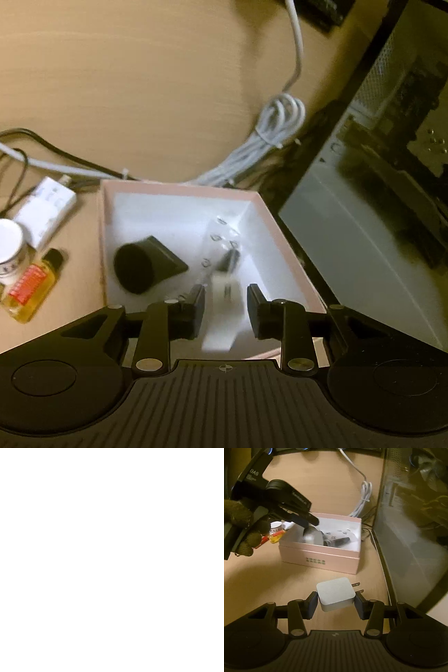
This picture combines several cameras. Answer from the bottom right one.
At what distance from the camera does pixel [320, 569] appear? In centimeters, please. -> Close to 32 cm.
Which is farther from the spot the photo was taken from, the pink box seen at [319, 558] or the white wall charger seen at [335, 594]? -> the pink box
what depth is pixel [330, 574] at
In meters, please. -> Its depth is about 0.31 m.
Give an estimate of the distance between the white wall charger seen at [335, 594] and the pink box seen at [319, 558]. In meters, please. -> Close to 0.18 m.
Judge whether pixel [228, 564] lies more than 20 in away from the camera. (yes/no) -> no
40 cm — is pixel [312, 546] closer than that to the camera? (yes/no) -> yes
